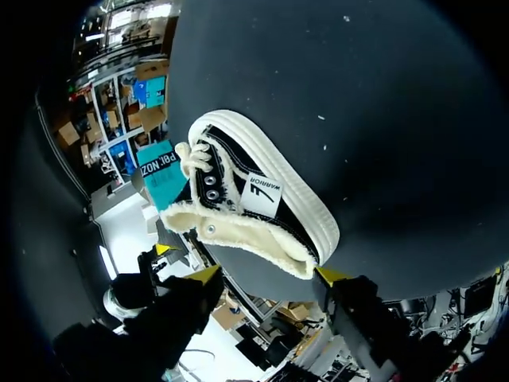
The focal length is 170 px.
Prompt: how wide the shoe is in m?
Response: 0.125 m

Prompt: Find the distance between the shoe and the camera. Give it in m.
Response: 0.150 m

